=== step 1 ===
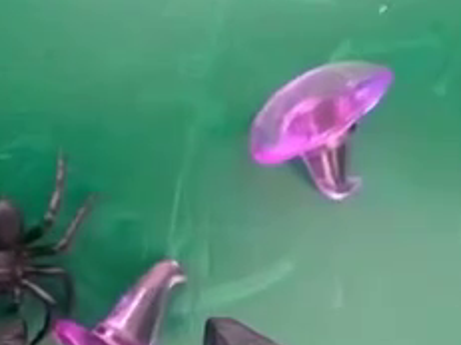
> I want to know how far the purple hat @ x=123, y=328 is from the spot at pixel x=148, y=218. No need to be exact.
2 centimetres
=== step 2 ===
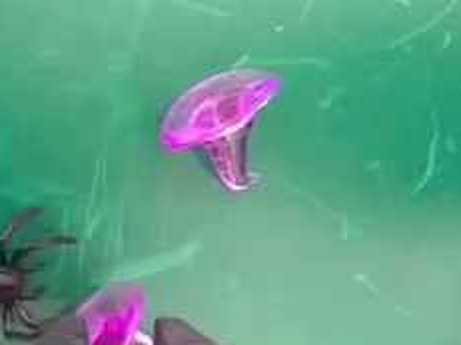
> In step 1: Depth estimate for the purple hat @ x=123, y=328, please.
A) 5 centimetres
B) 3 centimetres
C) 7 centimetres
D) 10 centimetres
D) 10 centimetres
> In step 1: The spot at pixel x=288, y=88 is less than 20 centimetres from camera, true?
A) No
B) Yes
B) Yes
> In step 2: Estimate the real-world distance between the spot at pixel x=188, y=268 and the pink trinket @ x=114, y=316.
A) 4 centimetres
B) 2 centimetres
B) 2 centimetres
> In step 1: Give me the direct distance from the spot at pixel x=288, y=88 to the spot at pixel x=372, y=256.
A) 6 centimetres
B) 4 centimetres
B) 4 centimetres
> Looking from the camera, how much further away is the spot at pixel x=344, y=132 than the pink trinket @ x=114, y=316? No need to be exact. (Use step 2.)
2 centimetres
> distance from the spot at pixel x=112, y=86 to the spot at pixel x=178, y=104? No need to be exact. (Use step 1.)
1 centimetre
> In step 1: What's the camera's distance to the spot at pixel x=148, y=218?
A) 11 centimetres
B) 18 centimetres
A) 11 centimetres
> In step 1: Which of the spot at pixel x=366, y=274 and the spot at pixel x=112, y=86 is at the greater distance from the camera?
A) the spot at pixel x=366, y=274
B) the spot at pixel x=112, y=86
A) the spot at pixel x=366, y=274
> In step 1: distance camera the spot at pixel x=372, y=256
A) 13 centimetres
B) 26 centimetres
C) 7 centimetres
A) 13 centimetres
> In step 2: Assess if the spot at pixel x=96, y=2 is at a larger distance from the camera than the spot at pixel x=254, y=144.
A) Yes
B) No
B) No
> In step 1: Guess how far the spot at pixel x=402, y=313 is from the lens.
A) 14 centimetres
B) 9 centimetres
A) 14 centimetres
